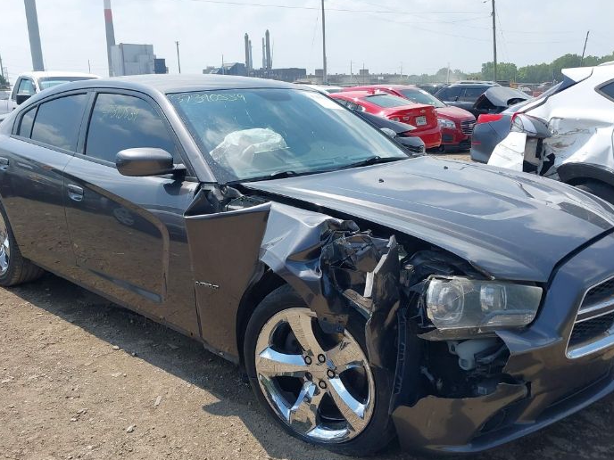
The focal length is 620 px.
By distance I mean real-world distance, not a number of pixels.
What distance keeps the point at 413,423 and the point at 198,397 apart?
1.34 meters

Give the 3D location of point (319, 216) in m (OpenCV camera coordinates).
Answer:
(0.05, -0.06, 2.59)

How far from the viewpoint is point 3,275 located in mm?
4976

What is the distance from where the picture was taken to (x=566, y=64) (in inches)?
1846

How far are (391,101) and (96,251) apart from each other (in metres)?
10.1

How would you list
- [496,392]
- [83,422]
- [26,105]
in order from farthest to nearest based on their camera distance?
[26,105] → [83,422] → [496,392]

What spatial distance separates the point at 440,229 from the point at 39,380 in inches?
96.3

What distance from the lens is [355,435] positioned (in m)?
2.58

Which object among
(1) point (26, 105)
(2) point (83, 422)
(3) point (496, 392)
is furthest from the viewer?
(1) point (26, 105)

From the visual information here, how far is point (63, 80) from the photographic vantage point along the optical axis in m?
13.5

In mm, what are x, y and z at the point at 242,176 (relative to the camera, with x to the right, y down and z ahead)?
(-330, -275, 3165)

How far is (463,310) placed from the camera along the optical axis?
7.53 ft

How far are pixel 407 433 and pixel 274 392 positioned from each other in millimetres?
701

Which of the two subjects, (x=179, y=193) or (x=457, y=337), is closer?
(x=457, y=337)

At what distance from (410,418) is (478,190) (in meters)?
1.25

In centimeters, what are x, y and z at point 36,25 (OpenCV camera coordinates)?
(-2632, -1989, 6053)

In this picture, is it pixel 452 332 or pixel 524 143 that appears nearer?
pixel 452 332

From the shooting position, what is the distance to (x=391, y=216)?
267cm

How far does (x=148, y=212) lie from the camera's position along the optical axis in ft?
10.8

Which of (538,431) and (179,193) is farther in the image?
(179,193)

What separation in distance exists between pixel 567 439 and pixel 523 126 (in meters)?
3.22

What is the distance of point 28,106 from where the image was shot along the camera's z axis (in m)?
4.76

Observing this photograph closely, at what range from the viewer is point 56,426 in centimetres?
304
